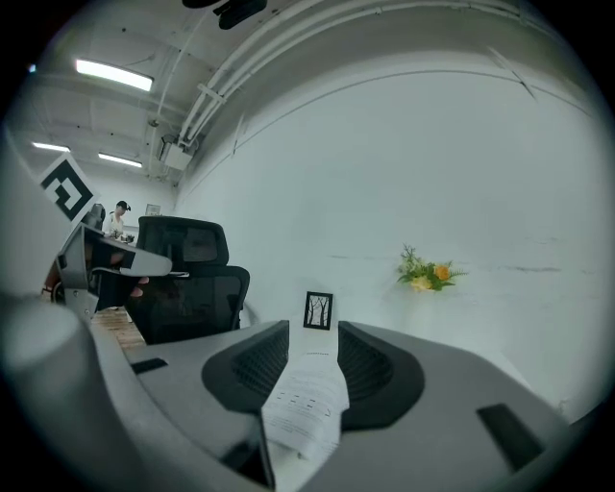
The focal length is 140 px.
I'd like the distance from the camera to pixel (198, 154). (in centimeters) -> Looks like 254.4cm.
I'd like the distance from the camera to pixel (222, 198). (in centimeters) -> Looks like 133.9cm.
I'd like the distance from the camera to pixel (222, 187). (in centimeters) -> Looks like 138.4cm.
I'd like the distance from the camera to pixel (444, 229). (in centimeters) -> Looks like 39.4cm.
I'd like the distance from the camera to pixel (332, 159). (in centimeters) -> Looks like 66.6cm.
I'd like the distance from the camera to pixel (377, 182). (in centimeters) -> Looks like 53.8cm.
